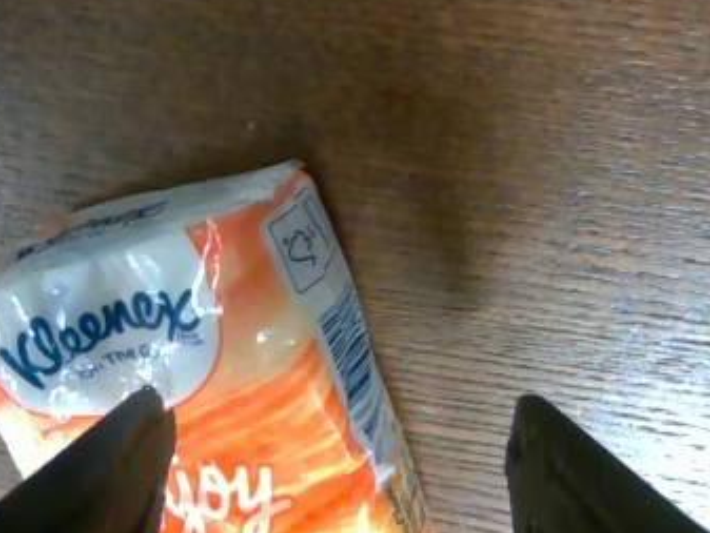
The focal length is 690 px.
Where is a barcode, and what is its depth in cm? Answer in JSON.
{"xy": [344, 325], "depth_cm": 10.4}
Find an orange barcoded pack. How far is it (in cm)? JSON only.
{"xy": [180, 293], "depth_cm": 9.1}
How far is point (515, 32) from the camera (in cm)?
9.7
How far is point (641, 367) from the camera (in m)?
0.109
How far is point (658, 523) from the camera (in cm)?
6.0
